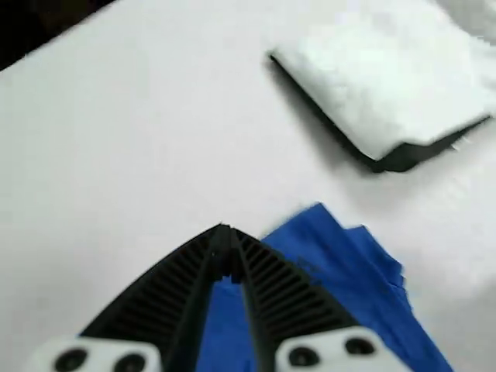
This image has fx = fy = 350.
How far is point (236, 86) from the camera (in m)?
0.319
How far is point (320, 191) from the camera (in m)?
0.294
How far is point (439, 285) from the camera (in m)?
0.273
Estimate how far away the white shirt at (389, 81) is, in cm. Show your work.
Real size ≈ 13.5 cm
Endpoints: (326, 117), (472, 35)
Size in pixels = √((472 - 326)² + (117 - 35)²) = 167 px
Depth = focal length × real size / size in pixels = 350 × 13.5 / 167 = 28.3 cm
